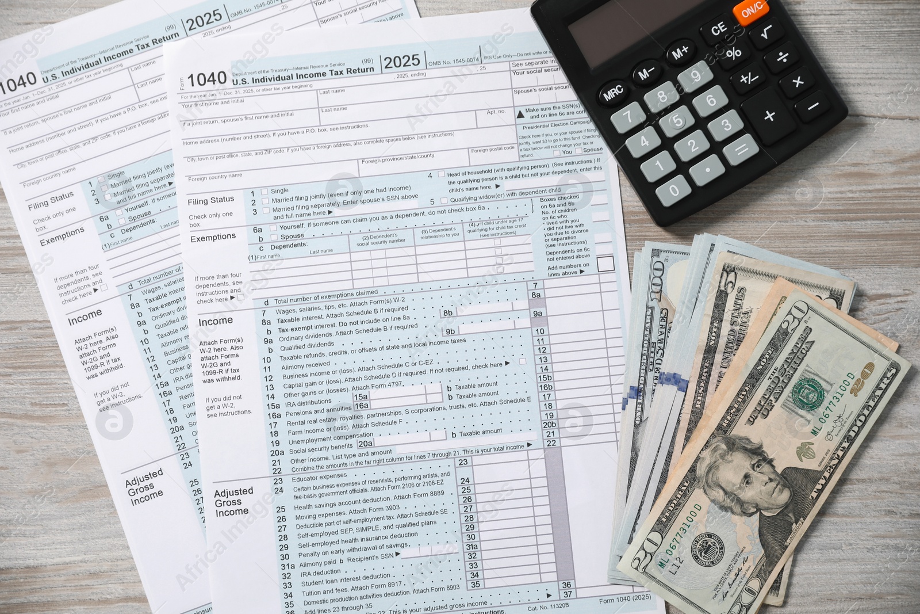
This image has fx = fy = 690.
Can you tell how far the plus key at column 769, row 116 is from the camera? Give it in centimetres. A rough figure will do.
31
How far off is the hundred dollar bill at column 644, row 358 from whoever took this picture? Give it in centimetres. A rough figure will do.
33
